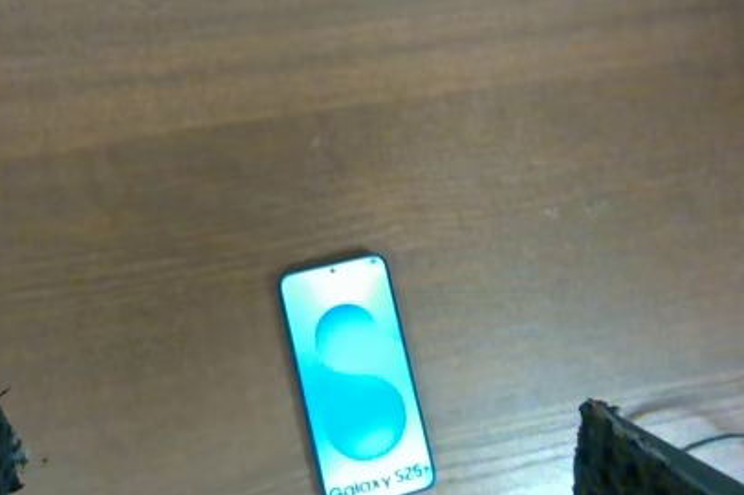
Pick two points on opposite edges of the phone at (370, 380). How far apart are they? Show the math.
Real span ≈ 7.3 cm
Edge pixels: (303, 395), (411, 372)
Apparent span = sqrt((411 - 303)^2 + (395 - 372)^2) = 110 px
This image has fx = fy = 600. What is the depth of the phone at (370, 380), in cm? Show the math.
Distance from the camera = focal length * real span / apparent span = 600 * 7.3 / 110 = 39.8 cm
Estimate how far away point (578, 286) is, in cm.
43.4
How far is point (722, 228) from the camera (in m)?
0.46
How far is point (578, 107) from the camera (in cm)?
45.3
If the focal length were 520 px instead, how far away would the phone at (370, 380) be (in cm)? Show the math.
Distance from the camera = focal length * real span / apparent span = 520 * 7.3 / 110 = 34.5 cm
